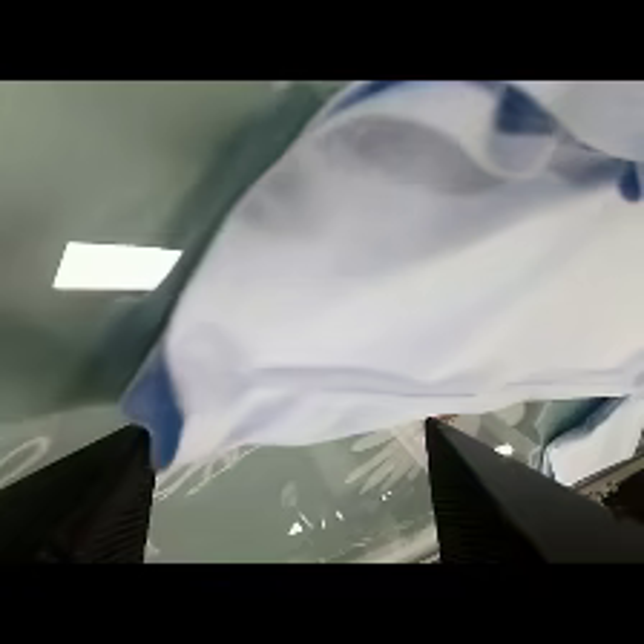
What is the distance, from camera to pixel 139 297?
160 millimetres

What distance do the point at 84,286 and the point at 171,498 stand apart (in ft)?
0.34

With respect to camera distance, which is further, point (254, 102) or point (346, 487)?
point (346, 487)

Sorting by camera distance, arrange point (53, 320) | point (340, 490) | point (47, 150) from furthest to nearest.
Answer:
point (340, 490) > point (53, 320) > point (47, 150)

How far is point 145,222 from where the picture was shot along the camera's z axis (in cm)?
14.7

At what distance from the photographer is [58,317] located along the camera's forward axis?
0.497ft

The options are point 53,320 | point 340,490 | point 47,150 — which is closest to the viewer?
point 47,150

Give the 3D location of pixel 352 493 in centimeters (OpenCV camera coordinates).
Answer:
(2.4, 7.2, 31.1)

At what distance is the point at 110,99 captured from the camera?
0.12 metres

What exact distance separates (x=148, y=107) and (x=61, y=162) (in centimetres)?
1.9

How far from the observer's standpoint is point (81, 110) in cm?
12.2

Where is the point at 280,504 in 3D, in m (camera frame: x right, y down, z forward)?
(-0.008, 0.069, 0.278)

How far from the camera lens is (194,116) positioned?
0.14 m

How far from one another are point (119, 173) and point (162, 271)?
0.03 metres

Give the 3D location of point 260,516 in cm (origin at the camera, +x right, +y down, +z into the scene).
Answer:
(-1.6, 7.3, 27.5)

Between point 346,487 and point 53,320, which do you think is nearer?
point 53,320

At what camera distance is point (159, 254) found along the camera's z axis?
0.15 metres

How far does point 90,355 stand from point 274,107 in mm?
72

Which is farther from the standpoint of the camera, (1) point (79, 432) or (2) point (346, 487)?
(2) point (346, 487)

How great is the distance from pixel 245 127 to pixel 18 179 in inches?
1.83

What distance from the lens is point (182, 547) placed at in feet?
0.84

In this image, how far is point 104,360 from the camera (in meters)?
0.17

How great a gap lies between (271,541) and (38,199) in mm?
209
